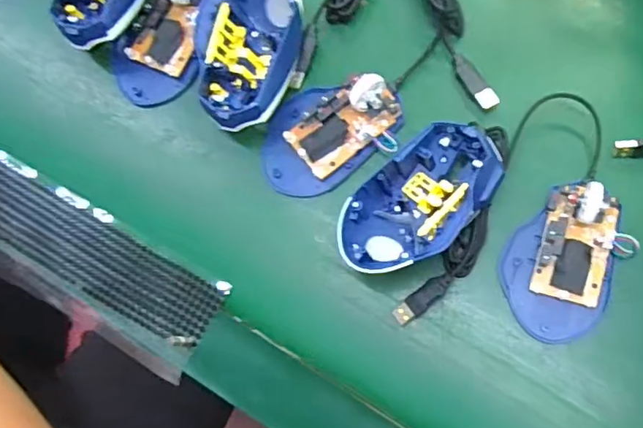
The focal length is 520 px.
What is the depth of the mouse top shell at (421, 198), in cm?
34.7
